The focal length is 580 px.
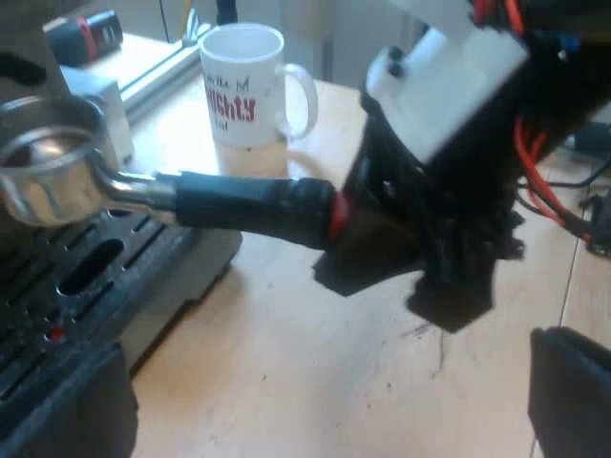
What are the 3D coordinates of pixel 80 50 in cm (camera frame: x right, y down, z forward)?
(-28.0, -23.3, 70.3)

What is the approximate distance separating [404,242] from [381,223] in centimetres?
1.2

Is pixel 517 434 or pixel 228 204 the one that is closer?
pixel 228 204

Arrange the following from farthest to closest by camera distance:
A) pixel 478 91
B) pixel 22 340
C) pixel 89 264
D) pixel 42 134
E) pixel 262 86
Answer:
1. pixel 262 86
2. pixel 89 264
3. pixel 22 340
4. pixel 42 134
5. pixel 478 91

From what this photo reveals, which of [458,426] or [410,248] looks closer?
[410,248]

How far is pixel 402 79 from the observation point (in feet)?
0.669

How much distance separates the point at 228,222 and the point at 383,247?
0.260 ft

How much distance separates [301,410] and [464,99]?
250mm

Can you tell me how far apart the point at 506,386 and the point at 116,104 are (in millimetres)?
412

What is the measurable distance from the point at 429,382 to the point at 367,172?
21.7cm

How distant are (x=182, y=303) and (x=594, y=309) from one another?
307mm

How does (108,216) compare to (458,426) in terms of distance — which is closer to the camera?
(458,426)

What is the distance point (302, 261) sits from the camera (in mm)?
475

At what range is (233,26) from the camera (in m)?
0.584

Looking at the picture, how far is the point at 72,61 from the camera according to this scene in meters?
0.703

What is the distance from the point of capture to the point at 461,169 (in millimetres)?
201

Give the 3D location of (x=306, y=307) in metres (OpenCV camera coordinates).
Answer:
(-0.005, 0.049, 0.440)

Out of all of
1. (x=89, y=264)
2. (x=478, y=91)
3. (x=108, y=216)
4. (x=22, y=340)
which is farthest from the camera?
(x=108, y=216)

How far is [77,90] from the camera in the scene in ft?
1.677

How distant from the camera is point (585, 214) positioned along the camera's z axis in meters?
0.521

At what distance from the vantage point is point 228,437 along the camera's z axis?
0.364 meters

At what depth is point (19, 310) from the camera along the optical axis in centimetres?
36.3

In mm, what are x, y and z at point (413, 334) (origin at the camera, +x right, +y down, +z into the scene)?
(73, 66, 423)
